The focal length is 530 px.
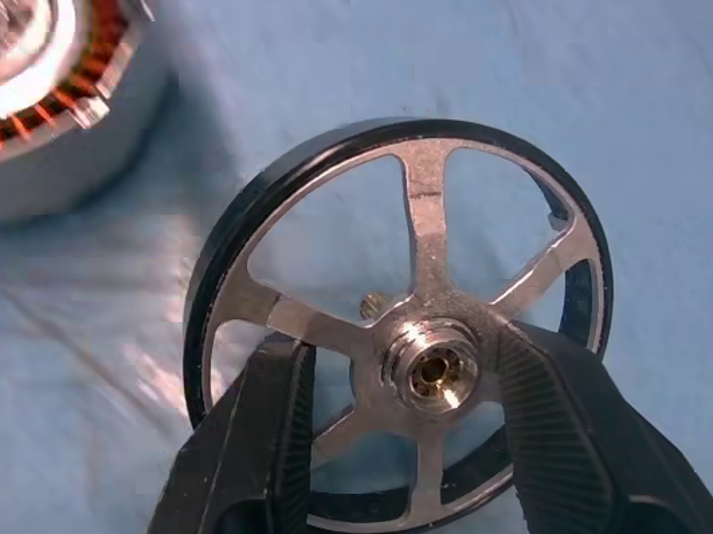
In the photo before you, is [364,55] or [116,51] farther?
[364,55]

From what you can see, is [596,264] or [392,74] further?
[392,74]

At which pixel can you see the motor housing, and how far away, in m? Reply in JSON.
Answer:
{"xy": [15, 78], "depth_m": 0.121}

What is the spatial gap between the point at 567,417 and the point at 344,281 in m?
0.09

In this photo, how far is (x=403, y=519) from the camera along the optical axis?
0.10 m

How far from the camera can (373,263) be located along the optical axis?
156 mm

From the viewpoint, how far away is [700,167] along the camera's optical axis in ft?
0.62

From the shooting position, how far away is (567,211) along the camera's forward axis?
99 millimetres

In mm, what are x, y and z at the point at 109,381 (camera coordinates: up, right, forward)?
(-29, -63, 132)

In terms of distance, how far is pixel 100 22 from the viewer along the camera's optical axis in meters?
0.13

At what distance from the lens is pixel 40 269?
0.14 metres

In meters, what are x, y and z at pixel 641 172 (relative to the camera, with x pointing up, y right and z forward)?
(0.032, 0.098, 0.185)

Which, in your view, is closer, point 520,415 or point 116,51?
point 520,415

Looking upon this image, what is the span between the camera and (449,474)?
11.0 cm

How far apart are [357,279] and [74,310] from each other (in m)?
0.08

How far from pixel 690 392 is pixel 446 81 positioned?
125mm

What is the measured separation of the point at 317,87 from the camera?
0.576 ft

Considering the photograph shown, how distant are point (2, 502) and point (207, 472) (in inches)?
3.60
